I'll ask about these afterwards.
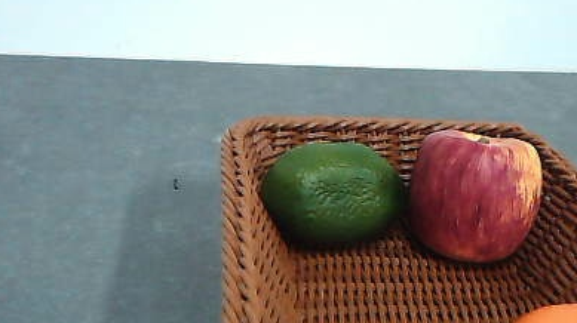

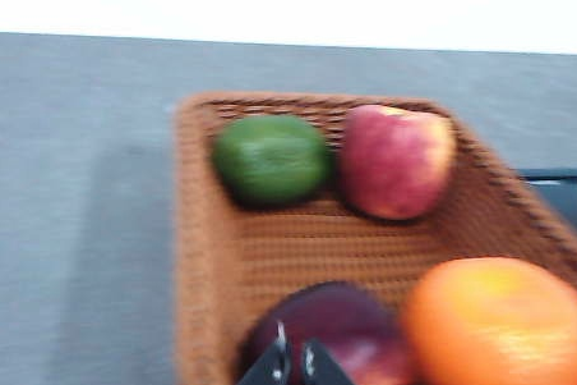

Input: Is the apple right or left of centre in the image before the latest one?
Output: Right.
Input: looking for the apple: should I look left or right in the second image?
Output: Right.
